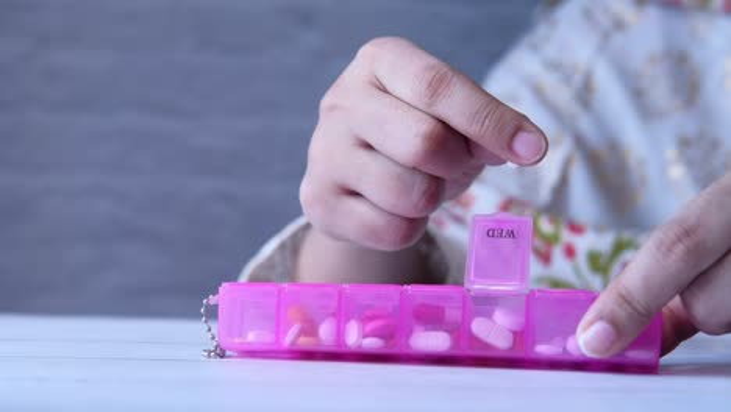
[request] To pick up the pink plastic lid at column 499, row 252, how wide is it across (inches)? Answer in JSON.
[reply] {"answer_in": 0.8}
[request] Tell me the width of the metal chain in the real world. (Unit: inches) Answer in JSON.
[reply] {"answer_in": 0.1}
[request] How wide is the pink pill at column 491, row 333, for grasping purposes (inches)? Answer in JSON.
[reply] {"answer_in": 0.3}
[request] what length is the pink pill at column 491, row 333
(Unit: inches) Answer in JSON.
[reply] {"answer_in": 0.6}
